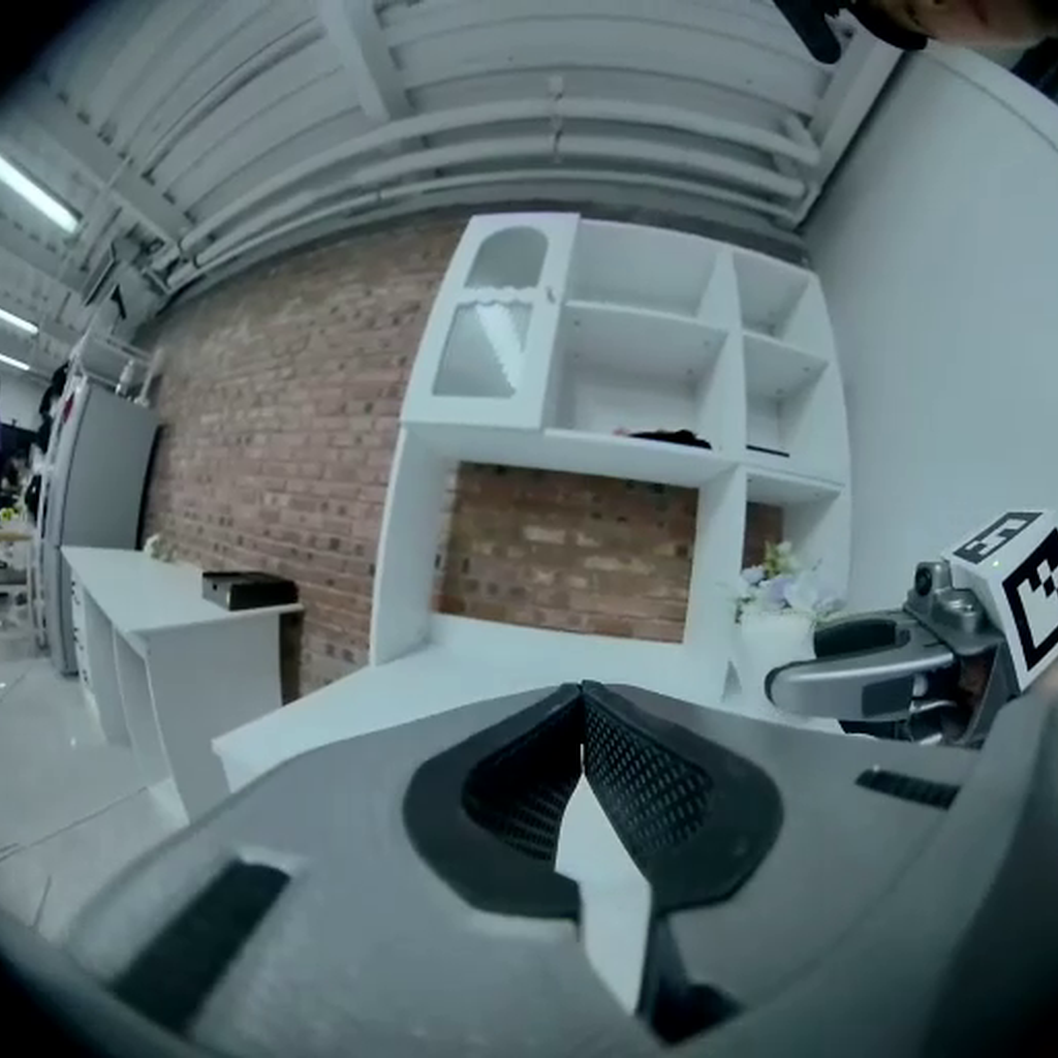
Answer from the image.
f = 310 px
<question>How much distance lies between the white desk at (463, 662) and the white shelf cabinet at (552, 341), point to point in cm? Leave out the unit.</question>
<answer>71.8</answer>
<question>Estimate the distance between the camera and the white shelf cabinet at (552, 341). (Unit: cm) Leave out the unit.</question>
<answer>56.9</answer>
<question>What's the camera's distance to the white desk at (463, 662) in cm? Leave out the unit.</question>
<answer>66.2</answer>
